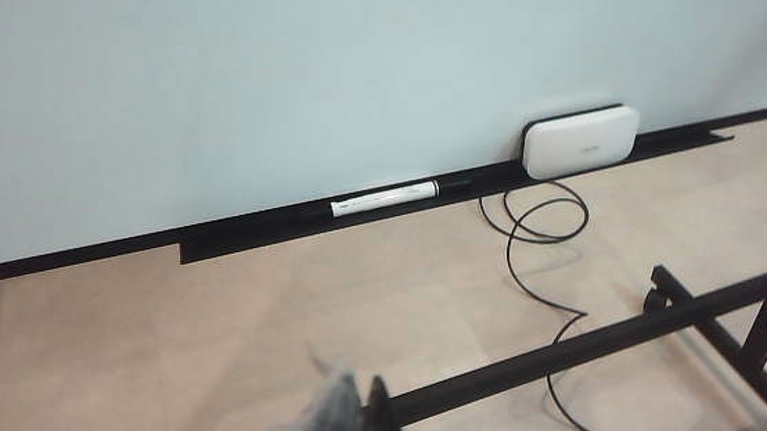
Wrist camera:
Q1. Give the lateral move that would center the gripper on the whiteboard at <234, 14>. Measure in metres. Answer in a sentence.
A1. I need to move sideways to line up with the whiteboard at <234, 14>, and the move is 0.134 metres left.

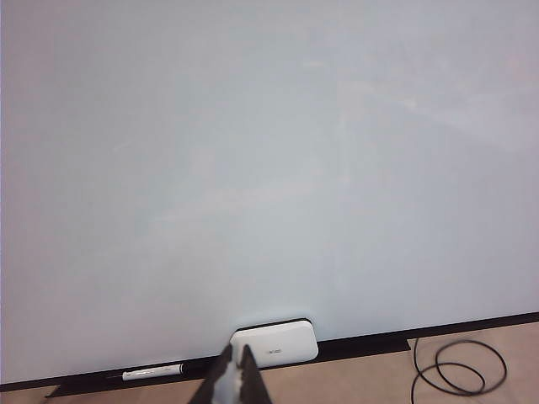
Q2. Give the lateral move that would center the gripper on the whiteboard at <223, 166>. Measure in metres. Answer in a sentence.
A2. I need to move sideways to line up with the whiteboard at <223, 166>, and the move is 0.069 metres left.

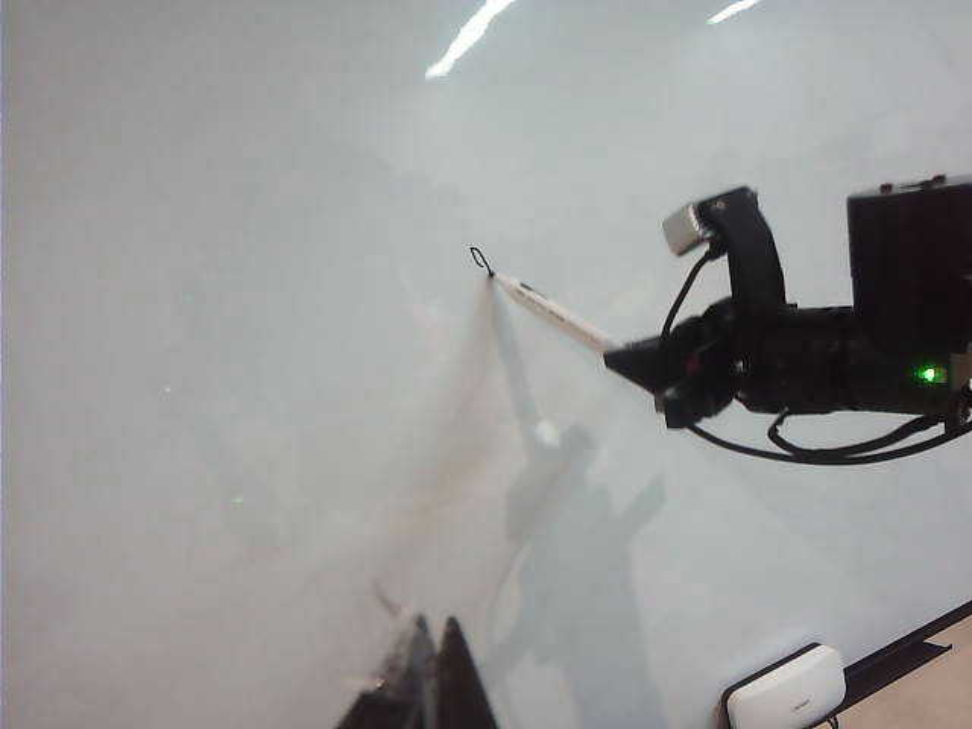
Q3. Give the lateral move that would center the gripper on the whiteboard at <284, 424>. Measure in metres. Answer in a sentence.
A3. I need to move sideways to line up with the whiteboard at <284, 424>, and the move is 0.148 metres left.

